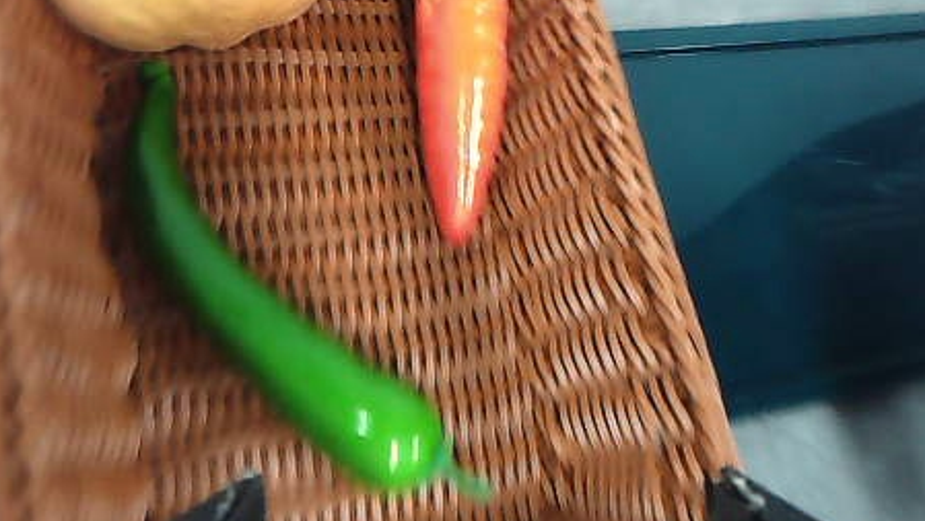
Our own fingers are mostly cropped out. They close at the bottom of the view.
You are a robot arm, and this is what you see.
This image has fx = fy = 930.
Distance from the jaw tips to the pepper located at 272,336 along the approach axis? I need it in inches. 5.5 in in the pointing direction.
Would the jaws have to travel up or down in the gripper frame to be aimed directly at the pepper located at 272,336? Move the gripper down.
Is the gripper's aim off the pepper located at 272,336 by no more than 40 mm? nope
